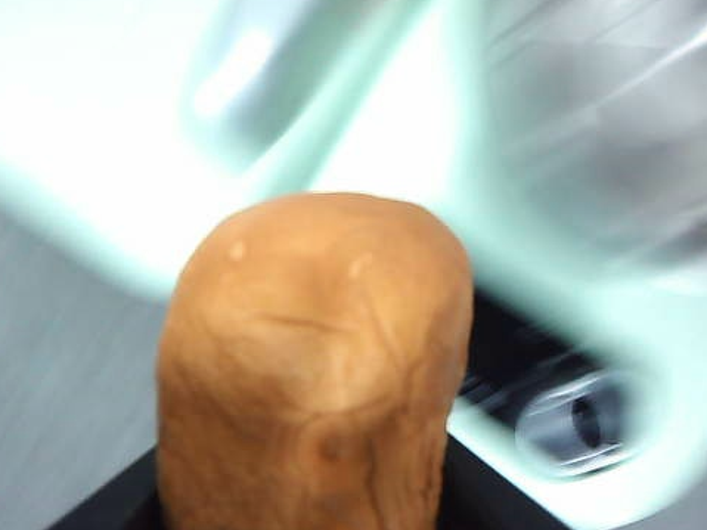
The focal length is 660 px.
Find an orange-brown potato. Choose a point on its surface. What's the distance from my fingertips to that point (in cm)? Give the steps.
Where the fingertips would meet: pixel (306, 454), depth ≈ 12.3 cm
Orange-brown potato: pixel (316, 334), depth ≈ 8.6 cm
Ahead = object depth − fingertip depth = 8.6 − 12.3 = -3.7 cm
Right of the fingertips ≈ 0.1 cm
Down from the fingertips ≈ -2.4 cm
Distance = √(ahead² + right² + down²) = √((-3.7)² + 0.1² + (-2.4)²) = 4.4 cm
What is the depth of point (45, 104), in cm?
22.8
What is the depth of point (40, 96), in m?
0.228
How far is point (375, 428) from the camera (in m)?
0.088
